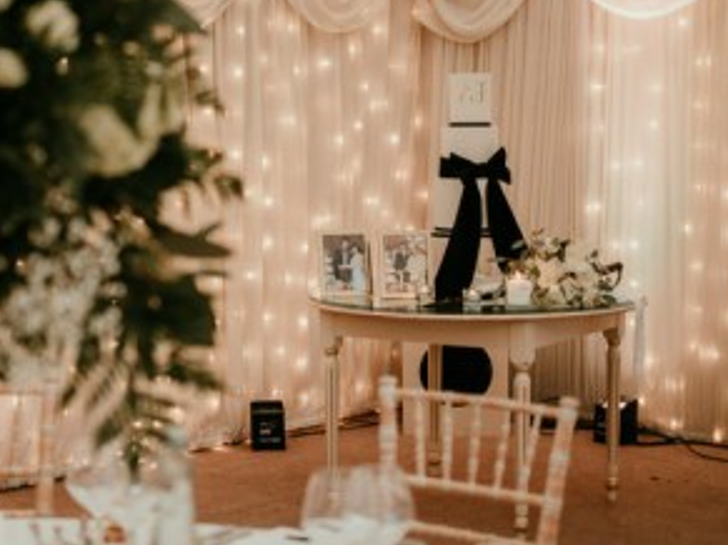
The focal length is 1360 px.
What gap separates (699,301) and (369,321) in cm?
224

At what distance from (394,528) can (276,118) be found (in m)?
5.12

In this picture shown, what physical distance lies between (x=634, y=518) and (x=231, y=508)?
1.56 metres

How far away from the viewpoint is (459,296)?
559cm

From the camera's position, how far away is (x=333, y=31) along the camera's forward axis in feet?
23.0

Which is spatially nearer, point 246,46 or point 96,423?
point 96,423

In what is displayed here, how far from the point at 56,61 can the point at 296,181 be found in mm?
5580

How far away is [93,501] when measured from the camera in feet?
6.52

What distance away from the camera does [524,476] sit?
2.76 m

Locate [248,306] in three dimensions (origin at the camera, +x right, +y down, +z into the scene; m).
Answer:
(-0.58, 0.17, 6.83)

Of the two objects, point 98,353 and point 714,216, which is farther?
point 714,216

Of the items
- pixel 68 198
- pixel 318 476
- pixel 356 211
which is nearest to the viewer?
pixel 68 198

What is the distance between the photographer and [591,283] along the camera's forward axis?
5.40m

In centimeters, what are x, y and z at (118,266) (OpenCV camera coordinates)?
(-27, -1, 148)

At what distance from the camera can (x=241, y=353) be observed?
6805 millimetres

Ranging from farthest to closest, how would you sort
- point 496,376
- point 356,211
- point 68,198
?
1. point 356,211
2. point 496,376
3. point 68,198

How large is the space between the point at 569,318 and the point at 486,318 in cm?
37

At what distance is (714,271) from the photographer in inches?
265

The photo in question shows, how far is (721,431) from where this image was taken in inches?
263

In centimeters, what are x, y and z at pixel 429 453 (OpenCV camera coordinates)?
(30, 83, 628)

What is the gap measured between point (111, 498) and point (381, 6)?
18.1ft

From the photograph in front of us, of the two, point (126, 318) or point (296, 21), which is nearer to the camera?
point (126, 318)

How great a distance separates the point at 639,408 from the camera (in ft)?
22.6
